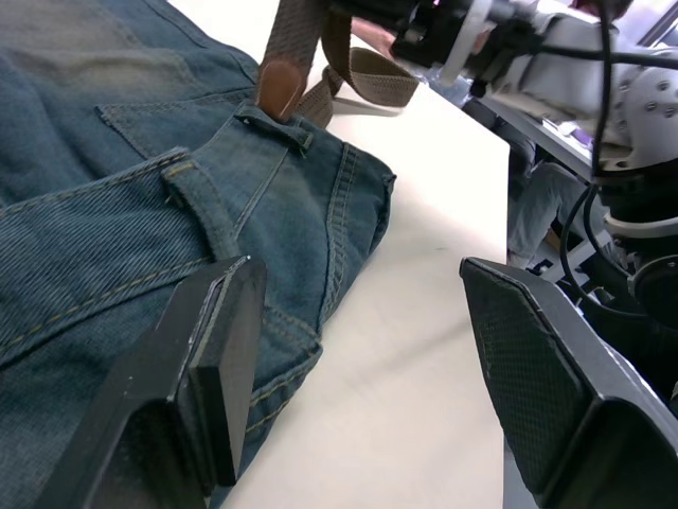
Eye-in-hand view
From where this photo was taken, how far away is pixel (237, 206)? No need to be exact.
approximately 20 cm
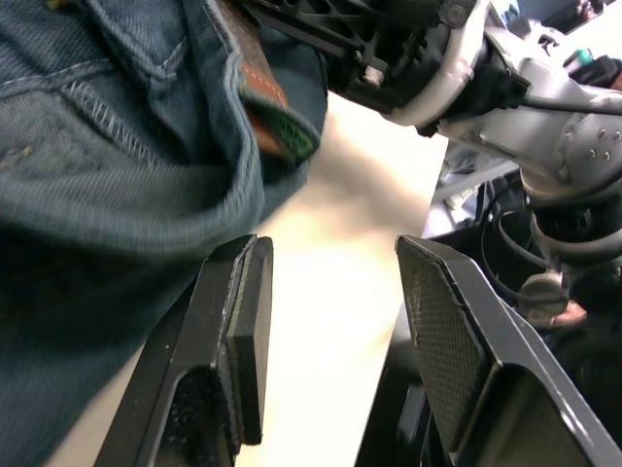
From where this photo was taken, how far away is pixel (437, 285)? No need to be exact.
approximately 7 cm
